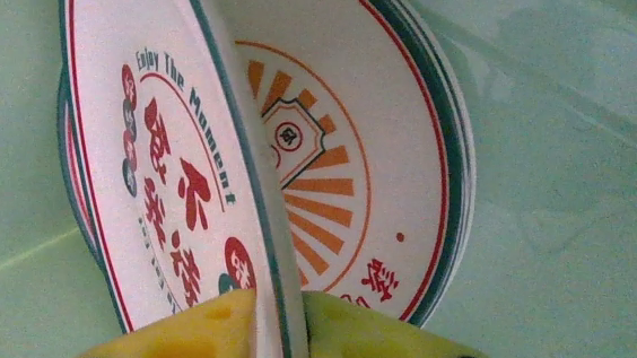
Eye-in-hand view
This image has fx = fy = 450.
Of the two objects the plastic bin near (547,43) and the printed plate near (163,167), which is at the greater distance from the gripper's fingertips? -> plastic bin
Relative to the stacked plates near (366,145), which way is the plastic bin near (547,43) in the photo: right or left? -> right
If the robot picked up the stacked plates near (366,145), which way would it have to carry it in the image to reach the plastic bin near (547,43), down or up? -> up
